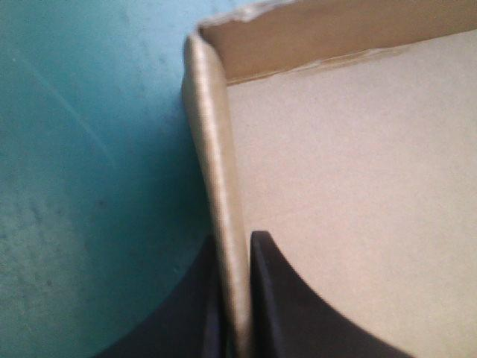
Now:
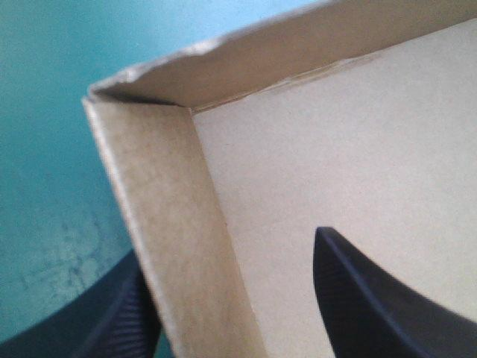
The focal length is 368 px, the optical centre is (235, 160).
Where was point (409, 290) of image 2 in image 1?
on the gripper
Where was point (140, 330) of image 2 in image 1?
on the gripper
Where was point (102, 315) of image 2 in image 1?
on the gripper
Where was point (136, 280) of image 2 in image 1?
on the gripper
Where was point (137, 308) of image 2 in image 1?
on the gripper
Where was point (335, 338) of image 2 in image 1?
on the gripper
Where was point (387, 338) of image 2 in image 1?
on the gripper
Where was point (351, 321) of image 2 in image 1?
on the gripper
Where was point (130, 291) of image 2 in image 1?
on the gripper
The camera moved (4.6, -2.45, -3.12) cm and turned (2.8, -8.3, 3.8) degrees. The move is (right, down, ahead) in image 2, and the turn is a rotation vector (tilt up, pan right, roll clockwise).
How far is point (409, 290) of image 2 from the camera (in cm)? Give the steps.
In image 1: it moves with the camera, so can't triangulate
Estimated depth ≈ 8.0 cm
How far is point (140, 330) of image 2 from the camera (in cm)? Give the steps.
In image 1: it moves with the camera, so can't triangulate
Estimated depth ≈ 9.1 cm
